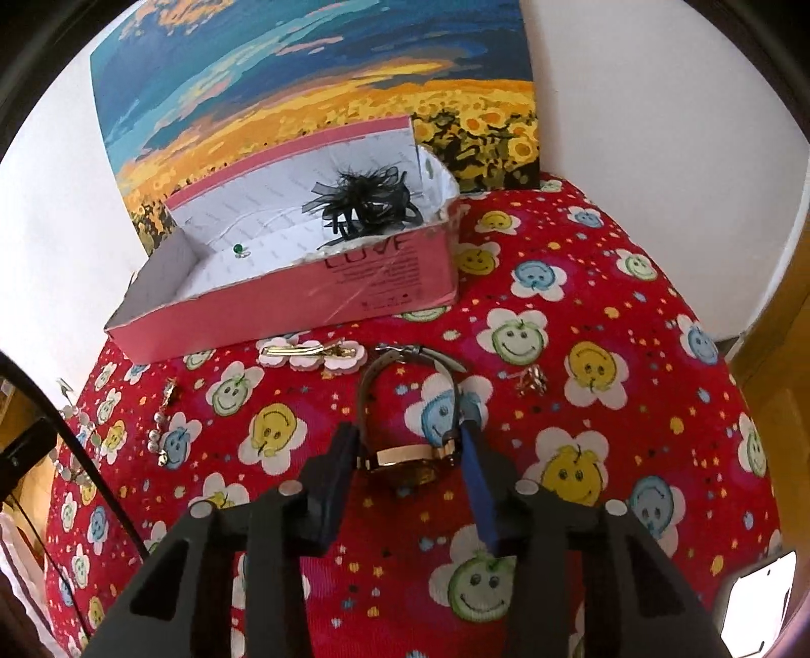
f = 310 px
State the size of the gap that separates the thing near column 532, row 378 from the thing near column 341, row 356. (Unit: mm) 70
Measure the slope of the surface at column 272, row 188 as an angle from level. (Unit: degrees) 85
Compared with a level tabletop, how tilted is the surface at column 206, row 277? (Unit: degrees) 1
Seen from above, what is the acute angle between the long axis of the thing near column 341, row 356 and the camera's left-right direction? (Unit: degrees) 10
